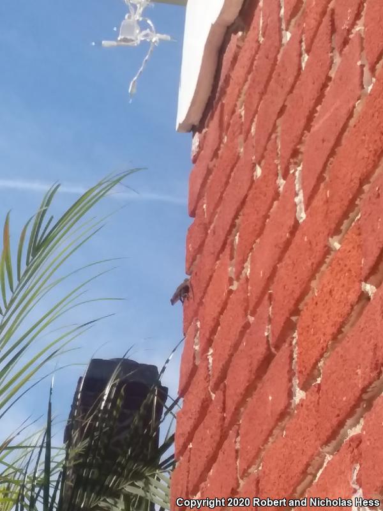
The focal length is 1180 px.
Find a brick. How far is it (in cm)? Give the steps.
Location: (218, 236)
Edges: (184, 329), (245, 161)
Size in the image = √((245 − 184)² + (329 − 161)²) = 179 px
Actual size ≈ 14.0 cm
Distance = focal length × actual size / size in the image = 1180 × 14.0 / 179 = 92.3 cm
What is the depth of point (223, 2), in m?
0.992
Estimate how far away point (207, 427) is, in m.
0.879
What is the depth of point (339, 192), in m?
0.724
